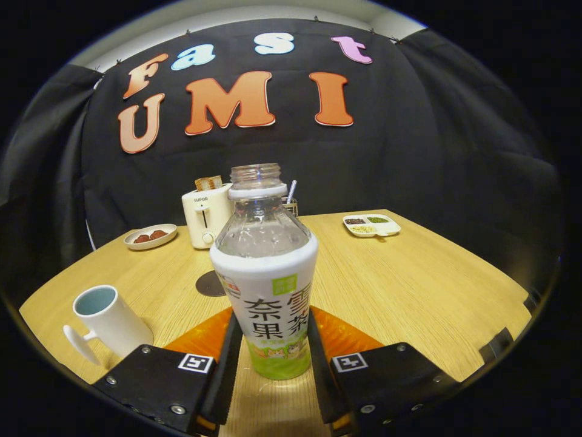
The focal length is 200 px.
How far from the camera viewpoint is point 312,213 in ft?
2.435

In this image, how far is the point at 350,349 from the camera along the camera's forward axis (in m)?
0.079

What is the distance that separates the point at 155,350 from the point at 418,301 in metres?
0.314

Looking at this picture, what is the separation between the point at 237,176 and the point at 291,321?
9.4 centimetres

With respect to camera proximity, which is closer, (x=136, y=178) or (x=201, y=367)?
(x=201, y=367)

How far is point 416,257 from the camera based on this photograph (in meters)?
0.348

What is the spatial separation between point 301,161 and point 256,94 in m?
0.352

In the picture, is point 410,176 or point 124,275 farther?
point 410,176

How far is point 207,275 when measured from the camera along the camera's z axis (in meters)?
0.342

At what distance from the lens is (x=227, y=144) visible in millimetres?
658

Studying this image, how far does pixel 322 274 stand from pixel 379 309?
12.9 centimetres

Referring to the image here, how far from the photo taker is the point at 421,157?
2.223 feet

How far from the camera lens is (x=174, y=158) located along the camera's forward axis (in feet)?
2.197

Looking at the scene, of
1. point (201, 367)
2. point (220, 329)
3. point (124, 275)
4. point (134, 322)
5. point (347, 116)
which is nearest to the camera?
point (201, 367)

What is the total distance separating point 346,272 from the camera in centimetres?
33.3

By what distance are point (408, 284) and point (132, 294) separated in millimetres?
497

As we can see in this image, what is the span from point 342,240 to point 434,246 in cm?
23.7

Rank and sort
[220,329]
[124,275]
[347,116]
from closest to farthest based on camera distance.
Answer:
1. [220,329]
2. [124,275]
3. [347,116]

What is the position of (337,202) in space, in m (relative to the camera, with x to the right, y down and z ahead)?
(0.176, -0.070, 0.736)

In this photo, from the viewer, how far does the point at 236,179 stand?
91 millimetres

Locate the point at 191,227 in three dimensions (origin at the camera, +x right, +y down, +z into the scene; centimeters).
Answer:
(-24.4, 2.5, 44.6)

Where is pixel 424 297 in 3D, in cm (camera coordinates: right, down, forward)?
(20.9, 13.3, 23.1)

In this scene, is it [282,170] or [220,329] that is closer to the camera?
[220,329]
